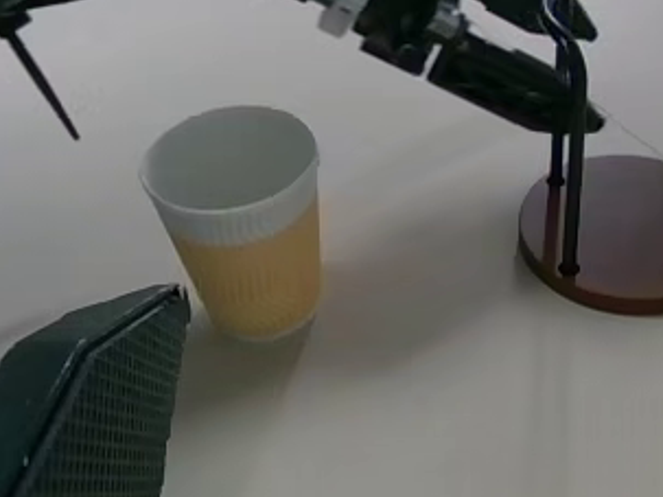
Query: Which is closer to where the photo was taken from, pixel (624, 487) or pixel (456, 198)?
(a) pixel (456, 198)
(b) pixel (624, 487)
Result: (b) pixel (624, 487)
Query: What's farther from the viewpoint: pixel (642, 193) or pixel (195, 491)?
(a) pixel (195, 491)
(b) pixel (642, 193)
Result: (b) pixel (642, 193)
Query: Which one's further back, pixel (230, 130) or pixel (27, 480)?
(a) pixel (27, 480)
(b) pixel (230, 130)
Result: (b) pixel (230, 130)
Query: Determine the distance from pixel (27, 480) to pixel (230, 130).
(a) 327 mm
(b) 156 mm
Result: (a) 327 mm
Query: what depth is pixel (548, 215) at
(a) 414 mm
(b) 192 mm
Result: (a) 414 mm
Query: Pixel (548, 215) is how far from pixel (624, 487)?
(a) 268 mm
(b) 495 mm
(c) 145 mm
Result: (c) 145 mm
Query: Measure pixel (456, 198) to pixel (642, 193), straight line.
(a) 92 mm
(b) 54 mm
Result: (a) 92 mm
